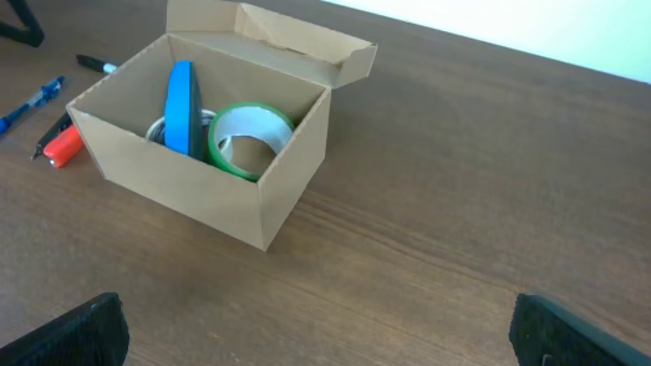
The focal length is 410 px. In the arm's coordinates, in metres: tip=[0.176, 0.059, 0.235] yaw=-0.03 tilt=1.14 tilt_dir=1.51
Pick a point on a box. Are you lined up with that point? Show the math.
Box: pixel (271, 60)
Going straight down, the gripper lands: below the image
Error right in the image: about -0.046 m
Error up in the image: about 0.330 m
Image right, in the arm's axes = (cos(yaw), sin(yaw)) = (cos(-0.03), sin(-0.03)) = (1.000, -0.030)
Image up, in the arm's axes = (-sin(yaw), cos(yaw)) = (0.030, 1.000)
Move = error right * image right + error up * image up = -0.046 * (1.000, -0.030) + 0.330 * (0.030, 1.000) = (-0.036, 0.331) m
Target = tip + move = (0.176, 0.059) + (-0.036, 0.331) = (0.140, 0.390) m
Distance to move = sqrt((-0.036)^2 + 0.331^2) = 0.333 m
Lined up (within 0.02 m)? 0.333 >= 0.02, so no
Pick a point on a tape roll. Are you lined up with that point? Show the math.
Tape roll: pixel (255, 121)
Going straight down, the gripper lands: below the image
Error right in the image: about -0.058 m
Error up in the image: about 0.271 m
Image right, in the arm's axes = (cos(yaw), sin(yaw)) = (cos(-0.03), sin(-0.03)) = (1.000, -0.030)
Image up, in the arm's axes = (-sin(yaw), cos(yaw)) = (0.030, 1.000)
Move = error right * image right + error up * image up = -0.058 * (1.000, -0.030) + 0.271 * (0.030, 1.000) = (-0.050, 0.273) m
Target = tip + move = (0.176, 0.059) + (-0.050, 0.273) = (0.126, 0.332) m
Distance to move = sqrt((-0.050)^2 + 0.273^2) = 0.278 m
Lined up (within 0.02 m)? 0.278 >= 0.02, so no
